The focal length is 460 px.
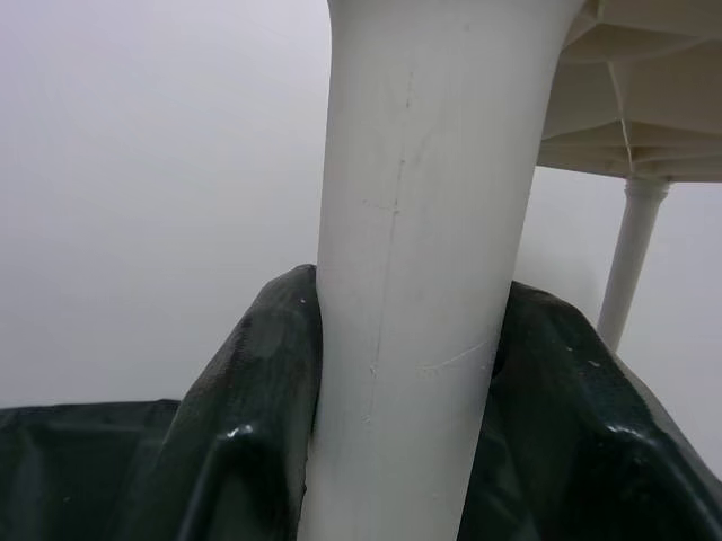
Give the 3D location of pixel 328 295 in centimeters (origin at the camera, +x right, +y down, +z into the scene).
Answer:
(-0.6, 0.5, 7.9)

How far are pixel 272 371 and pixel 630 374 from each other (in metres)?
0.05

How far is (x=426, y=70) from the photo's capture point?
6.3cm

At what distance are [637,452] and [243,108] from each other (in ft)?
1.51

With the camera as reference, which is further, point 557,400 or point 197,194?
point 197,194

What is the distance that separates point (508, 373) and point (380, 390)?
22mm

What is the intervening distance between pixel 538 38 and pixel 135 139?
18.86 inches

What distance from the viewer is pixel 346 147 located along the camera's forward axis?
7.0 cm

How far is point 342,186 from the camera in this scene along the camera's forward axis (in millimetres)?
72

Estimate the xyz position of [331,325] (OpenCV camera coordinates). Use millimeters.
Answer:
(-6, 10, 79)

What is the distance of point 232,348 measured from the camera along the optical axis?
0.214 ft

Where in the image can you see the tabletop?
(642, 103)

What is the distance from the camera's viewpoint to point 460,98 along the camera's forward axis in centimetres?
6.4

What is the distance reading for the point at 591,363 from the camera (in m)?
0.06

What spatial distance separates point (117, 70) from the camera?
435 millimetres

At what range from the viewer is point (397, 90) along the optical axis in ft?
0.21

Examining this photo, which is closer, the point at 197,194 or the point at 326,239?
the point at 326,239
